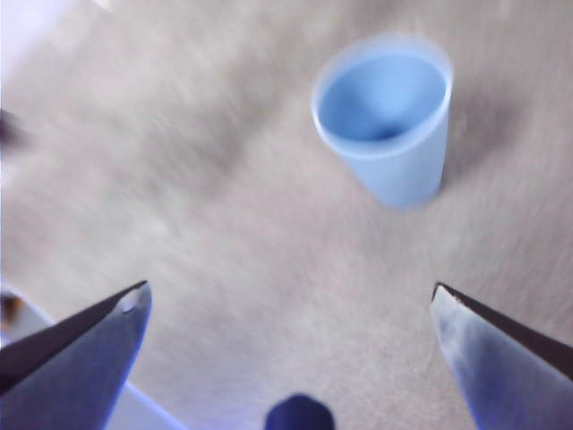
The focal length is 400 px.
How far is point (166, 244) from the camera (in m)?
0.393
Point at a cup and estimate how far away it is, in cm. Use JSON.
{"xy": [382, 94], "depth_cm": 27.8}
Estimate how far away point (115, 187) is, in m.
0.458
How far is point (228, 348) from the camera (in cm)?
32.2
